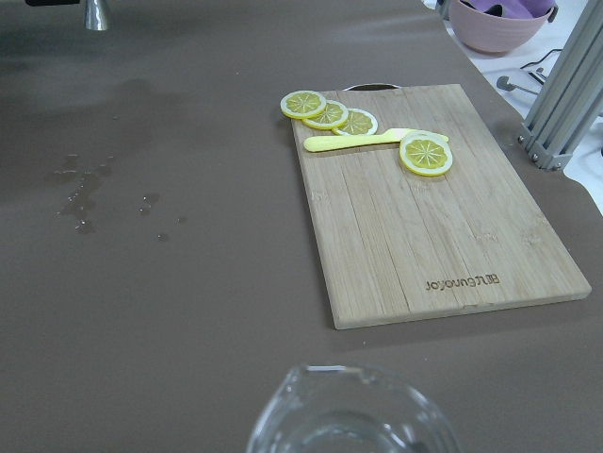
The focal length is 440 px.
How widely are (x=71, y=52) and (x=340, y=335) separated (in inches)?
22.54

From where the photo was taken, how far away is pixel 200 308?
0.39 m

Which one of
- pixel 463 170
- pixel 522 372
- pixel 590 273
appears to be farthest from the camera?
pixel 463 170

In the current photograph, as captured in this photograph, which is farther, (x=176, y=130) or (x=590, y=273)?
(x=176, y=130)

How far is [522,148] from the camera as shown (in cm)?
53.1

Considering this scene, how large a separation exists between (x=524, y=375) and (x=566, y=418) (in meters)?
0.04

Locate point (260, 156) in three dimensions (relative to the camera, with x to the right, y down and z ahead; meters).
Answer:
(-0.050, -0.081, 0.513)

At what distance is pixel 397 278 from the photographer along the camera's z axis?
0.39 meters

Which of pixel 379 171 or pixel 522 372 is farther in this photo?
pixel 379 171

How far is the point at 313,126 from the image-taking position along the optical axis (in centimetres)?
51.8

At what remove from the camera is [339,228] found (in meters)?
0.43

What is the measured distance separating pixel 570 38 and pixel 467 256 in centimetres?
25.6

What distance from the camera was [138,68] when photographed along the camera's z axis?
61.8cm

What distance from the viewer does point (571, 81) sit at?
0.45 metres

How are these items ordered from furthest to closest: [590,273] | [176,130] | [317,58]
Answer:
[317,58] → [176,130] → [590,273]

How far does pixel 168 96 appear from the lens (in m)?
0.58

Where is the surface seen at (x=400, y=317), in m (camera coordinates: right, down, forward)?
(0.084, 0.079, 0.374)

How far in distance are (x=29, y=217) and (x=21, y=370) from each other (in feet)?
0.54

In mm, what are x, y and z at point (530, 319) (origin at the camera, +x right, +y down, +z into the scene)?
(205, 85, 391)

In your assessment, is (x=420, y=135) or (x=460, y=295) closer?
(x=460, y=295)

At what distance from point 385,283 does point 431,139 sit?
7.93 inches

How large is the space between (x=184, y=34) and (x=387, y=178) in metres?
0.43

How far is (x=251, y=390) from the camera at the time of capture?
1.123ft
